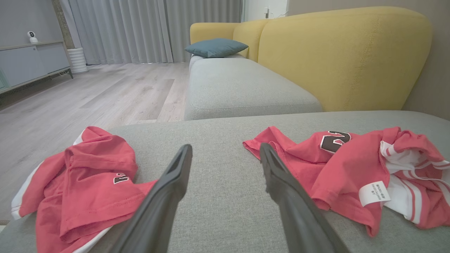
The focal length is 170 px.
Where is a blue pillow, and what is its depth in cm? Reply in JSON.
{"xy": [214, 47], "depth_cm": 161.4}
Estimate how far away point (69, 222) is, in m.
0.175
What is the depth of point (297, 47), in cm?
93.6
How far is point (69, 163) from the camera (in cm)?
22.2
